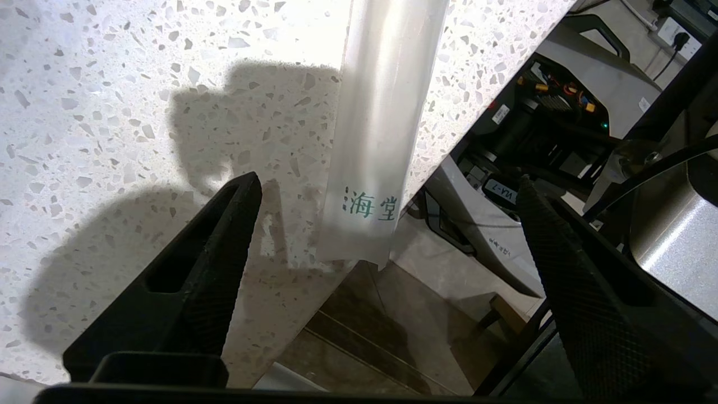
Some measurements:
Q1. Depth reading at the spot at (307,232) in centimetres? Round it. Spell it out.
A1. Sixteen centimetres.

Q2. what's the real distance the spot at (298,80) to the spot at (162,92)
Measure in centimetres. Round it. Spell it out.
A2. Five centimetres.

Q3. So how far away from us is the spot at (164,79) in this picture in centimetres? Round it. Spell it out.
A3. Thirteen centimetres.

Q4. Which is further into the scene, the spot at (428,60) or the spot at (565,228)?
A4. The spot at (428,60).

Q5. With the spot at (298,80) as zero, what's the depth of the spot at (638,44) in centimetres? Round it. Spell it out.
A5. Seventy-nine centimetres.

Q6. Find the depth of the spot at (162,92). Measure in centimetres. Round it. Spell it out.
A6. Thirteen centimetres.

